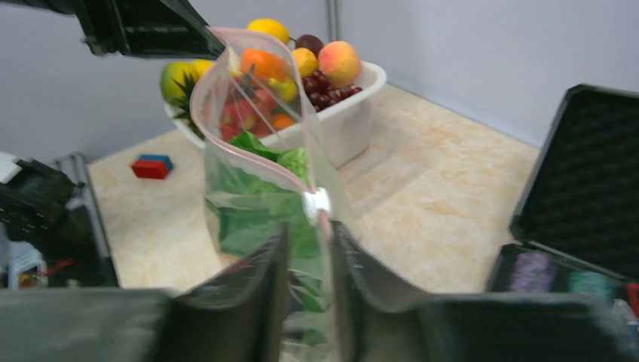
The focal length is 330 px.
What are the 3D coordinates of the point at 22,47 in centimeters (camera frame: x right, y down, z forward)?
(-54.7, -24.9, 59.5)

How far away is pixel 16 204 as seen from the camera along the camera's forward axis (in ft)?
1.327

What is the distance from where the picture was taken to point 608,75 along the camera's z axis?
49.3 centimetres

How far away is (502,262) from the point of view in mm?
379

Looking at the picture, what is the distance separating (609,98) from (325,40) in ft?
2.431

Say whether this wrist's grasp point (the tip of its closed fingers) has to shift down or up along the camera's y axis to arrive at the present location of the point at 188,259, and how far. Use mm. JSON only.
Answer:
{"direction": "down", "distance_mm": 94}

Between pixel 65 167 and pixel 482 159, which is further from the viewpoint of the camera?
pixel 65 167

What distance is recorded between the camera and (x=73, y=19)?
61.4cm

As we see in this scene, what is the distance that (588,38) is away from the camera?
493 millimetres

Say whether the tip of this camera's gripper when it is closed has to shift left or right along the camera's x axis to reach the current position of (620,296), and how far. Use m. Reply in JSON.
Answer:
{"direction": "right", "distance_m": 0.311}

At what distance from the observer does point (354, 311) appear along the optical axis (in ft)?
0.240

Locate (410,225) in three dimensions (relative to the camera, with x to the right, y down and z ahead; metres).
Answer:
(0.138, 0.065, 0.495)

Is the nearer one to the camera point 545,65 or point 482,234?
point 482,234

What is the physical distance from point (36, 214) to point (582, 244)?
0.681 meters

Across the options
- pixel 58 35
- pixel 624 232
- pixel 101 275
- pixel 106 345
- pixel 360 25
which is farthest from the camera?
pixel 360 25

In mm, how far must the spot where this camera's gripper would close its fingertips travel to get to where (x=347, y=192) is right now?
413

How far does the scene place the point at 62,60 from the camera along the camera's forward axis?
2.087 feet

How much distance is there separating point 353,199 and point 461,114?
14.80 inches

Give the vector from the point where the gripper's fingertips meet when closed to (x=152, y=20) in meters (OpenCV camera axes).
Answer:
(-0.132, -0.153, 0.114)

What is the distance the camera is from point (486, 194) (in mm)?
526

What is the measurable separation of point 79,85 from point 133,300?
0.831 meters

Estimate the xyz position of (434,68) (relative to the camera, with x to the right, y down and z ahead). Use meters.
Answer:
(0.264, -0.264, 0.746)

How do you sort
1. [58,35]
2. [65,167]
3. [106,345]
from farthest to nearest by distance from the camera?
[65,167]
[58,35]
[106,345]

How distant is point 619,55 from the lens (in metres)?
0.474

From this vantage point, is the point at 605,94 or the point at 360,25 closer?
the point at 605,94

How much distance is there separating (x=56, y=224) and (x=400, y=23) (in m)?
0.776

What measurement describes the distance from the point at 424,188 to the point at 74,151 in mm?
758
